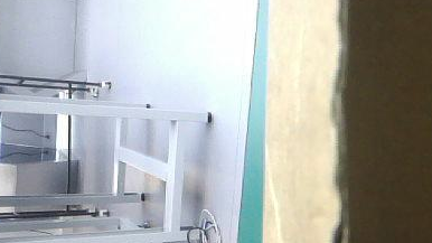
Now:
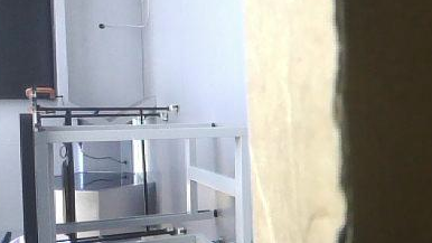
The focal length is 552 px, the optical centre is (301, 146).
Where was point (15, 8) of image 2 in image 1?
out of view
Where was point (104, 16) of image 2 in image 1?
out of view
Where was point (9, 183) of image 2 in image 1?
out of view
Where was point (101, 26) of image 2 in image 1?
out of view
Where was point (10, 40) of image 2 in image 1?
out of view
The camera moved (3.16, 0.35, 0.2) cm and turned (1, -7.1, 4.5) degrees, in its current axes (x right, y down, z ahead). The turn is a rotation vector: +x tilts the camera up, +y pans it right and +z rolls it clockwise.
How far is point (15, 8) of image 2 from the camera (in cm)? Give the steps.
In image 1: out of view, so can't triangulate
Depth: about 442.3 cm
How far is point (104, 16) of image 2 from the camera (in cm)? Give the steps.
In image 1: out of view, so can't triangulate
Depth: about 499.5 cm
